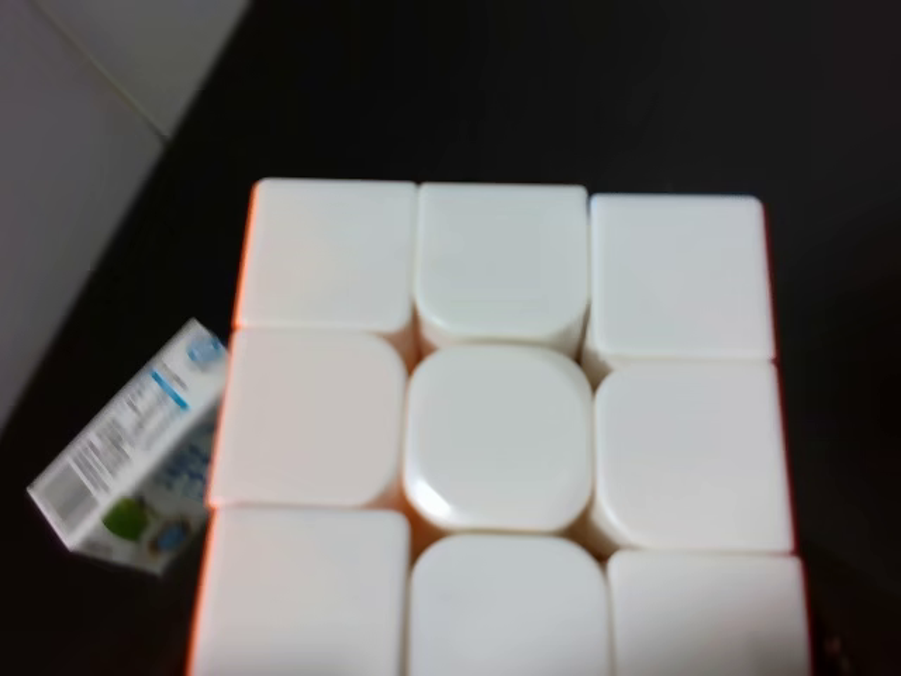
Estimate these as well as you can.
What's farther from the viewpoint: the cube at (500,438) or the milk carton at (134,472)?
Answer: milk carton
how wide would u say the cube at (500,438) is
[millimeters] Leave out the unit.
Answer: 18
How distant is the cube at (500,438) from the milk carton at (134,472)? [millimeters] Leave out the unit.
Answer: 317
